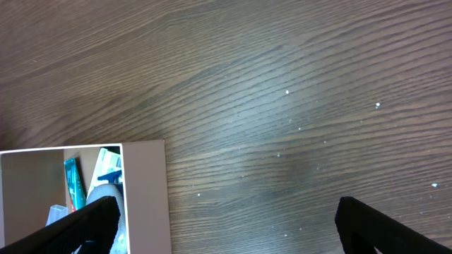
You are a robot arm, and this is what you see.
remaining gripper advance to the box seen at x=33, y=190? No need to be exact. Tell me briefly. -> Approximately 19 cm.
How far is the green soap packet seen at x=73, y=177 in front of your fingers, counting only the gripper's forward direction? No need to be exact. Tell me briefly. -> Estimated 22 cm.
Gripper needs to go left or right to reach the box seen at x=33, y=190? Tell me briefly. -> Left!
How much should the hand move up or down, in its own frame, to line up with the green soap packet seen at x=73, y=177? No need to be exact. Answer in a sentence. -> You'd move 15 cm down.
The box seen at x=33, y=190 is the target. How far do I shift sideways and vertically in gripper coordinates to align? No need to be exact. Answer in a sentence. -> Move the gripper 28 cm to the left and 15 cm down.
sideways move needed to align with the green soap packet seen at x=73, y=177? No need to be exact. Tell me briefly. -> Roughly 24 cm to the left.
